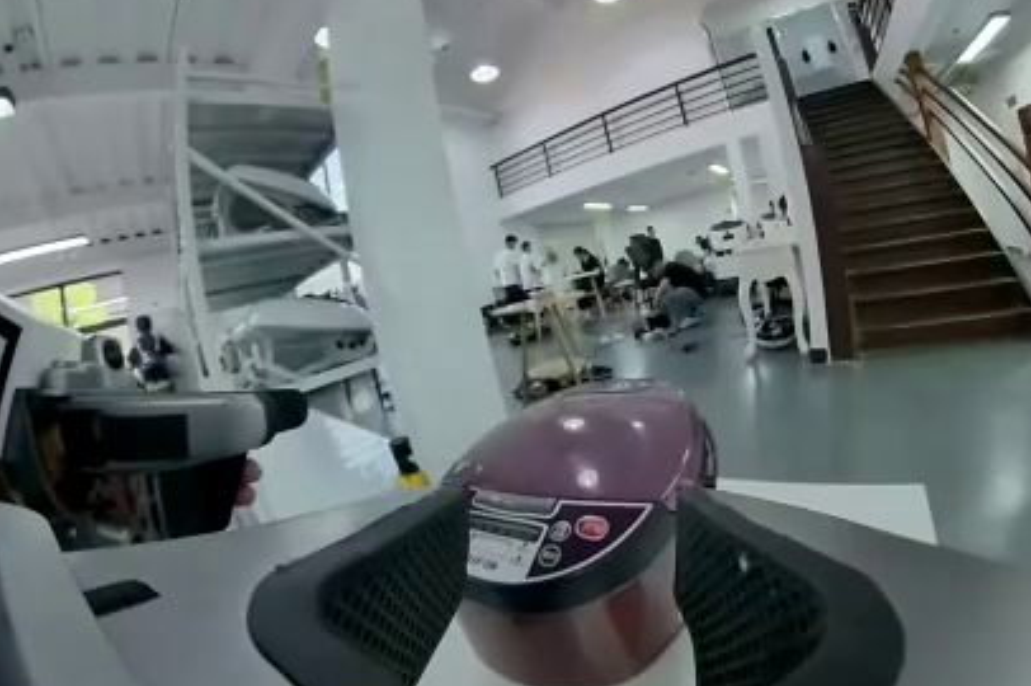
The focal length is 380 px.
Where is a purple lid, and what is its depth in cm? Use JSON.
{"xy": [625, 440], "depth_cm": 34.6}
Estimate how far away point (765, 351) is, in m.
2.575
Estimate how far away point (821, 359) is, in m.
2.100
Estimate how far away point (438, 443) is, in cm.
101.0
